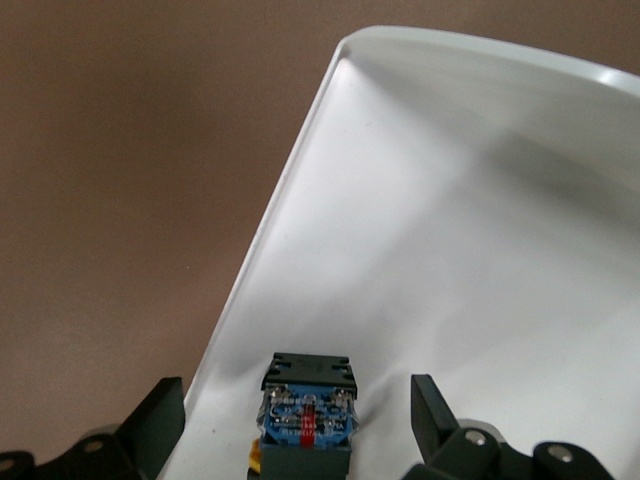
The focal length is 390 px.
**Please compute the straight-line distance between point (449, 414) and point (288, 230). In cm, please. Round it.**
9 cm.

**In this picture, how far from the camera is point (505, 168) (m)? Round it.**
0.16 m.

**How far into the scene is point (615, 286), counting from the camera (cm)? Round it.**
17 cm.

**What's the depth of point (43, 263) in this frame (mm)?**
303 mm.

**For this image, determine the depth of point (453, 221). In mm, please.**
167 mm.

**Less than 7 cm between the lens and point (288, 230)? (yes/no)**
No.

